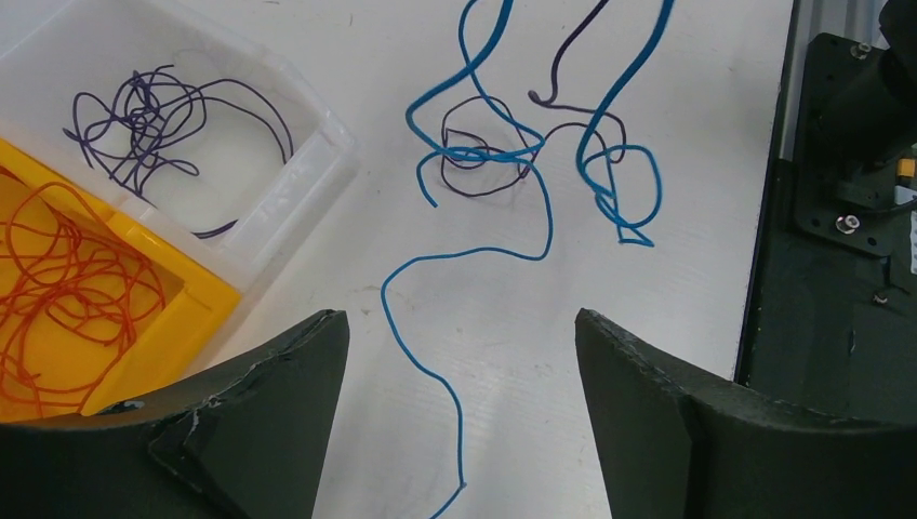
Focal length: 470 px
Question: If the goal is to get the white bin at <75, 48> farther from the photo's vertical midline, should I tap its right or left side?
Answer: Right.

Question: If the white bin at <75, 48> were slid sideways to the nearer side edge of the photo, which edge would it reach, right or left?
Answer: Left.

